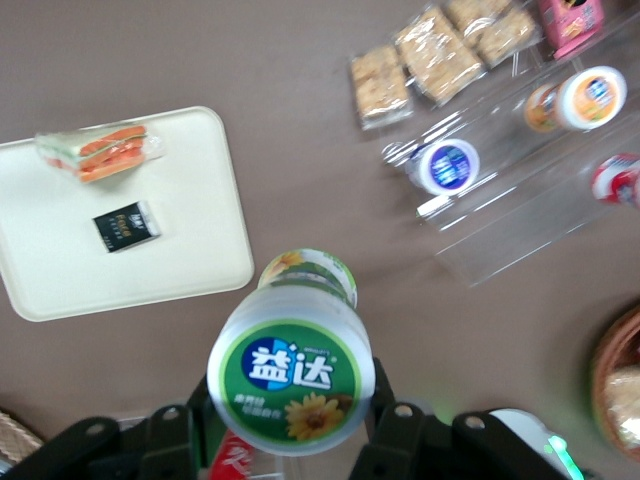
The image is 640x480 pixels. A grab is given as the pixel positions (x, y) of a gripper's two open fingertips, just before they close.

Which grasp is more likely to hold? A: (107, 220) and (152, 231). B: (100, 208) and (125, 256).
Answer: B

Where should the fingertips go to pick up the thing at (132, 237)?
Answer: [[120, 201], [141, 248]]

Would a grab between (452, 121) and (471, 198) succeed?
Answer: Yes

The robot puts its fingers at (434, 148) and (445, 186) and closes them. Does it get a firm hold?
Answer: No

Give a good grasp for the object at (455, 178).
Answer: [[437, 203], [444, 130]]

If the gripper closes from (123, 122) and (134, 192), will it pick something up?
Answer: No

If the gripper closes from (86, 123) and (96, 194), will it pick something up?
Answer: Yes

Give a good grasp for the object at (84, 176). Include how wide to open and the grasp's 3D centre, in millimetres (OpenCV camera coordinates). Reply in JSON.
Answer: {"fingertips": [[73, 131], [81, 185]], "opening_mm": 66, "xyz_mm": [-309, -103, 478]}

